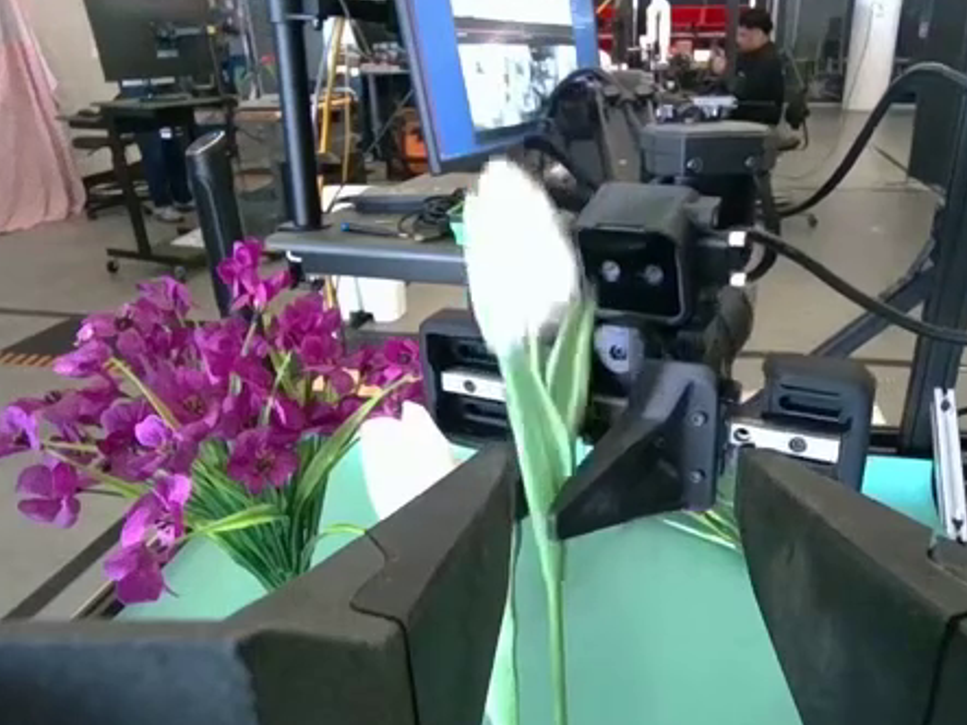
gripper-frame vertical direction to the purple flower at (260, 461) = down
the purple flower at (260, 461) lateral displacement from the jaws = 153 mm left
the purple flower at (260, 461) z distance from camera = 329 mm
